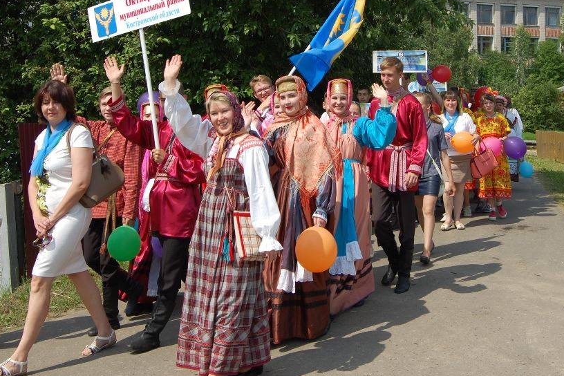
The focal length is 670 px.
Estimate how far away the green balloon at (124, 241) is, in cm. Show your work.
Opposite edges: (123, 225), (123, 262)
True size ≈ 25.7 cm
Size in the image = 262 − 225 = 37 px
Distance from the camera = focal length × true size / size in the image = 670 × 25.7 / 37 = 465.4 cm
